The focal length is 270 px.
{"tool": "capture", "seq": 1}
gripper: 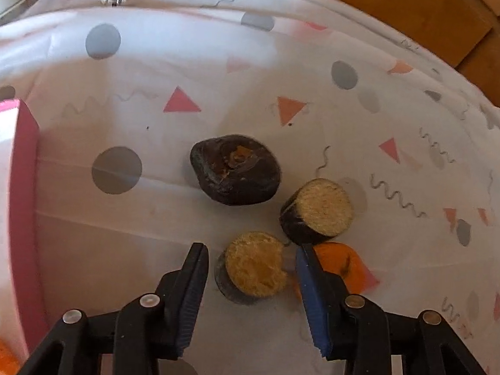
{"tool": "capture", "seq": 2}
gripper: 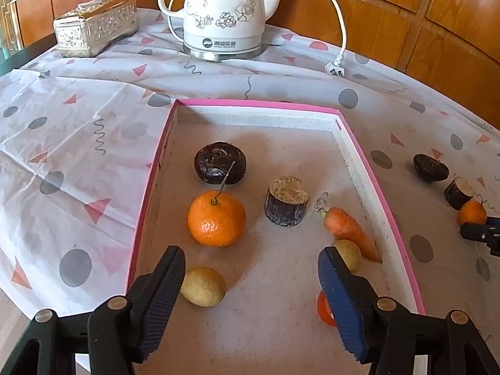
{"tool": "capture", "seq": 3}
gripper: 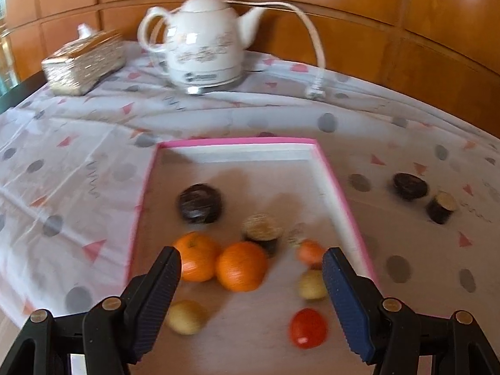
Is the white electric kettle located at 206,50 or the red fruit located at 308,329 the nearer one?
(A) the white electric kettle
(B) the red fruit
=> B
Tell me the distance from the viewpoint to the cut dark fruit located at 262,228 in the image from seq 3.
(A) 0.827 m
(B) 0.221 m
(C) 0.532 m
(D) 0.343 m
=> B
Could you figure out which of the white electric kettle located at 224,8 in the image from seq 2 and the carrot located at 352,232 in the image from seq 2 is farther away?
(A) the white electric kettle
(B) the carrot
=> A
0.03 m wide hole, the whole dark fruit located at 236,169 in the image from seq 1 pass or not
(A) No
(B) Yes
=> A
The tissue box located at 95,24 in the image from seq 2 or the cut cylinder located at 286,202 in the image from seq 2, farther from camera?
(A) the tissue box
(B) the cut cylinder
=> A
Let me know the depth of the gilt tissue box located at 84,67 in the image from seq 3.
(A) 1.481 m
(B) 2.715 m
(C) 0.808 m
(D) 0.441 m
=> D
